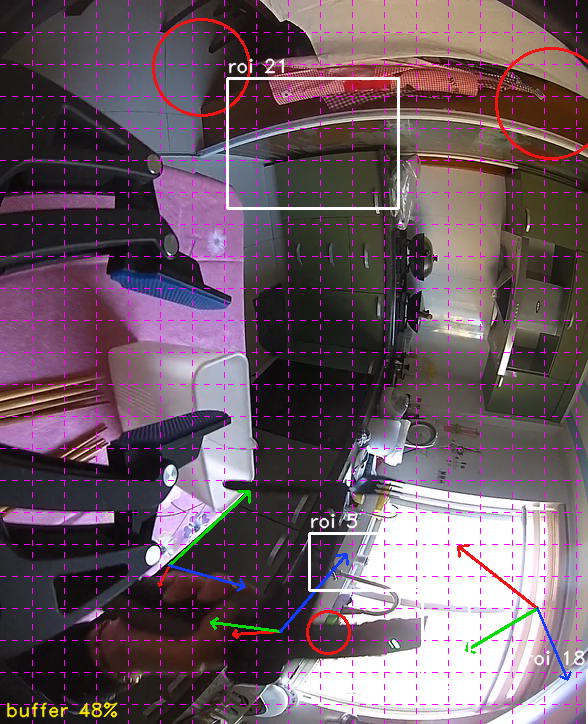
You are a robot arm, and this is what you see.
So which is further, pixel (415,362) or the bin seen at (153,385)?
pixel (415,362)
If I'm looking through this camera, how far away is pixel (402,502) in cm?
about 150.7 centimetres
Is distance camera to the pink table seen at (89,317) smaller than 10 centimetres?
no
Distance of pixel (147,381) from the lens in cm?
about 21.9 centimetres
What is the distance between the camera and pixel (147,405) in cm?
about 22.9 centimetres
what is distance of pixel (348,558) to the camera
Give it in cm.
about 115.8 centimetres
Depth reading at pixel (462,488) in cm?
about 137.0 centimetres
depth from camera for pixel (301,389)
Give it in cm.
about 156.0 centimetres
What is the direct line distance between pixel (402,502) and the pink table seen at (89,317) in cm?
about 183.8 centimetres
